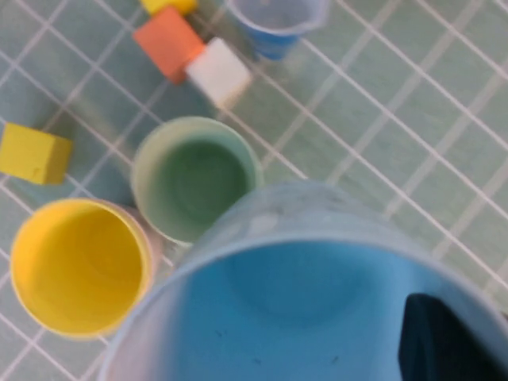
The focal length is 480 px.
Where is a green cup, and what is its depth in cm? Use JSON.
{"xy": [194, 166], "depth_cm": 37.2}
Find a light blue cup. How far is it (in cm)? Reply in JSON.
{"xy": [297, 16], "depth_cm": 35.5}
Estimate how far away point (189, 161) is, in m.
0.370
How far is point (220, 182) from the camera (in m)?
0.372
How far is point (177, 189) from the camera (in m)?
0.371
